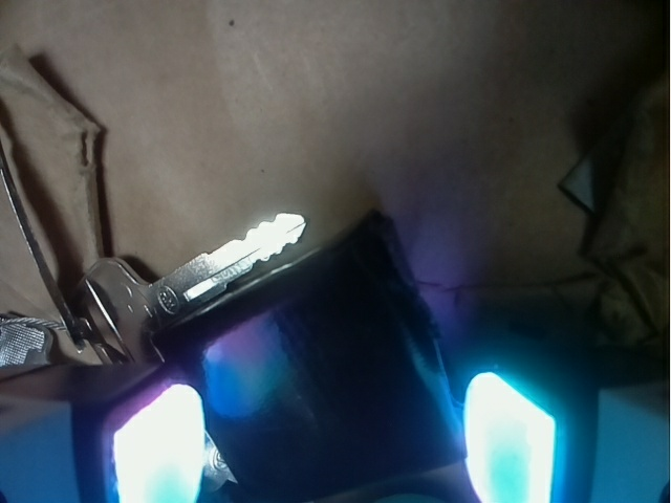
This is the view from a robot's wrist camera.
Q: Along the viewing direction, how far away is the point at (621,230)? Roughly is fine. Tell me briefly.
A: In this image, the depth of the point at (621,230) is roughly 2 inches.
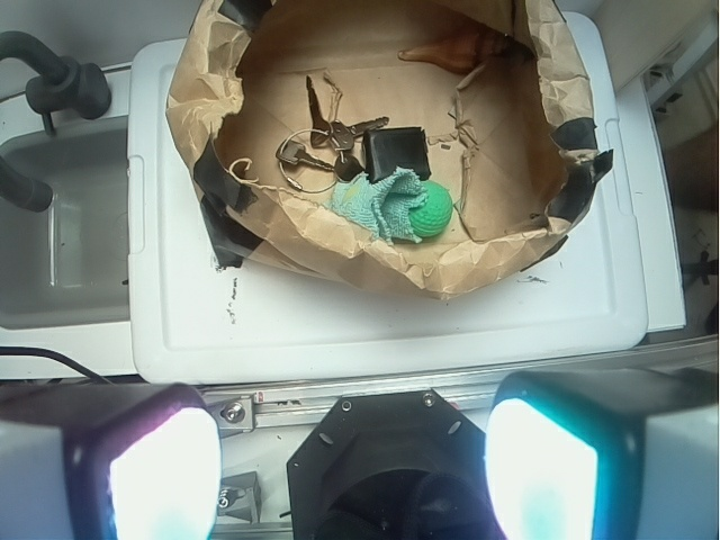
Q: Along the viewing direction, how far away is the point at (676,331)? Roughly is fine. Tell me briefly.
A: In this image, the depth of the point at (676,331) is roughly 11 inches.
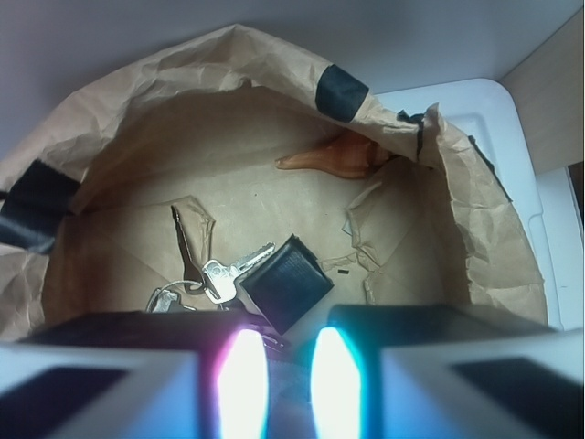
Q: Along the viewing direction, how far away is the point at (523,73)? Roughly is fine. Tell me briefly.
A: In this image, the depth of the point at (523,73) is roughly 8 inches.
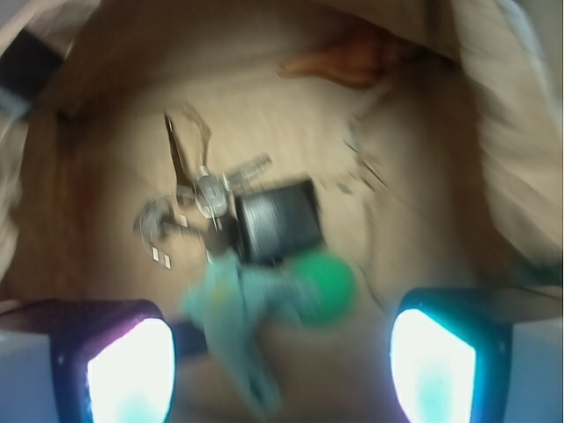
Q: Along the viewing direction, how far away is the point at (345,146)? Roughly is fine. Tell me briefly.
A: In this image, the depth of the point at (345,146) is roughly 7 inches.
